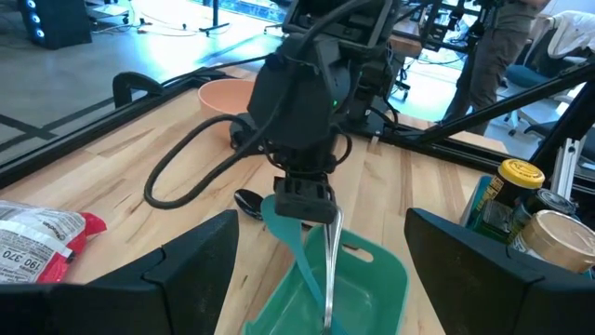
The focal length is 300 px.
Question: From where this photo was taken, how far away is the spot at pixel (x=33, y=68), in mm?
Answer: roughly 2514mm

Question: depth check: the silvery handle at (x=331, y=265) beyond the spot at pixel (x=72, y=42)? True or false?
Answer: false

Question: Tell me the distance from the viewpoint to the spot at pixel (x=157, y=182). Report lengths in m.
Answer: roughly 0.406m

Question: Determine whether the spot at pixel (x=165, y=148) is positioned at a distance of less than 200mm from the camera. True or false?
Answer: false

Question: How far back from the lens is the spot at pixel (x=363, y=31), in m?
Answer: roughly 0.236m

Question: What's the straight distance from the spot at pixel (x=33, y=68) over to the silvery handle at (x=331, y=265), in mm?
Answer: roughly 3328mm

